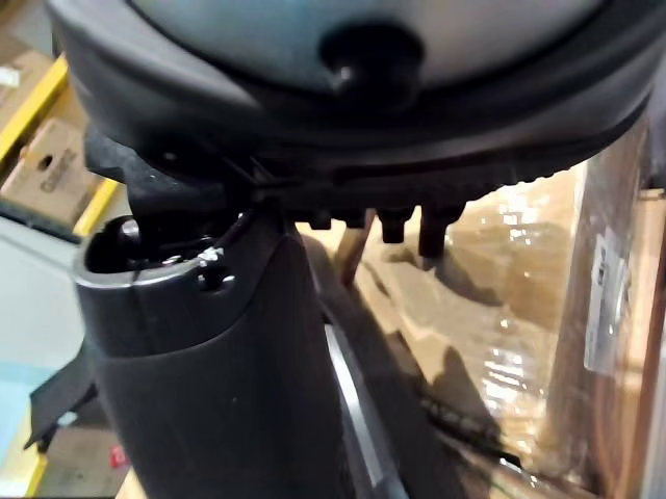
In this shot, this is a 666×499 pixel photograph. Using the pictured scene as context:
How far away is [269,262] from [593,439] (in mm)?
138

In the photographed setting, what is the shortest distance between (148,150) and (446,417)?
0.139m

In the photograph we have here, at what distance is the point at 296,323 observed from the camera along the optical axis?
0.233 ft

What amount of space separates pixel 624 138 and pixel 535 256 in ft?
0.207

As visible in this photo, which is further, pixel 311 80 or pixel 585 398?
pixel 585 398

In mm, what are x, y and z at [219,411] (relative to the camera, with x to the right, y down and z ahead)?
(-23, 30, 60)

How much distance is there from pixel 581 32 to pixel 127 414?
99 millimetres

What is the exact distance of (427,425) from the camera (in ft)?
0.394

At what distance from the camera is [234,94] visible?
0.158 ft

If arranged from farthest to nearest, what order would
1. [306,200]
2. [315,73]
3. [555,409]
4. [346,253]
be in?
1. [346,253]
2. [555,409]
3. [306,200]
4. [315,73]

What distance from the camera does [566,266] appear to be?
0.125 m

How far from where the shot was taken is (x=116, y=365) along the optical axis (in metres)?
0.057

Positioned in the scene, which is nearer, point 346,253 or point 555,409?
point 555,409

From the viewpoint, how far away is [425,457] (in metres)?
0.113

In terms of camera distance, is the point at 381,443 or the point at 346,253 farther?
the point at 346,253

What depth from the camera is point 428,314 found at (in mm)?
158

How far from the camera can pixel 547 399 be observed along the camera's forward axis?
0.114 meters

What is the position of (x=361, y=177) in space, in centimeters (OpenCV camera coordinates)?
(0.5, -1.6, 6.6)

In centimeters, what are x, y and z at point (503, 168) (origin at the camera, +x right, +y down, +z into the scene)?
(3.3, -1.7, 6.4)

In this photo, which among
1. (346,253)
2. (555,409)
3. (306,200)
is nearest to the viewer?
(306,200)

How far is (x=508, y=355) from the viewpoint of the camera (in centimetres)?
12.8

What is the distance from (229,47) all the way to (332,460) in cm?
9.2

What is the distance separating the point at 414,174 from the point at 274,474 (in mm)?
71
